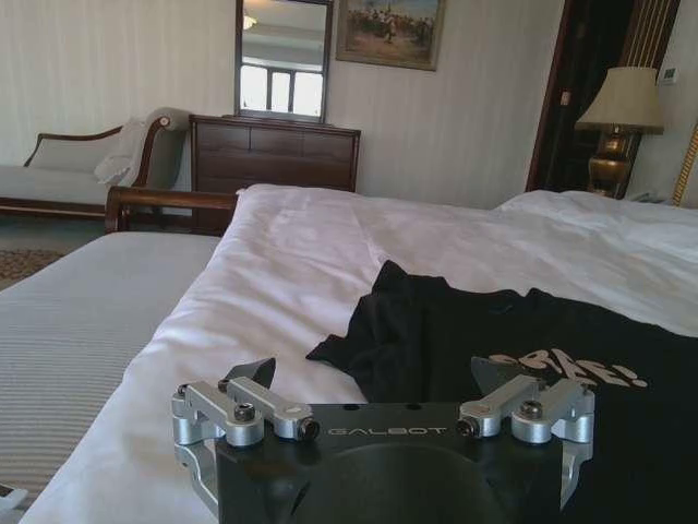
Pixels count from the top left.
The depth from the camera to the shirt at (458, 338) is 0.50 meters.
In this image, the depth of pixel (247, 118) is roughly 2.96 meters.
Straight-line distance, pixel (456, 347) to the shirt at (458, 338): 0.03 meters.
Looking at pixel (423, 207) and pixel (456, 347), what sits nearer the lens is pixel (456, 347).
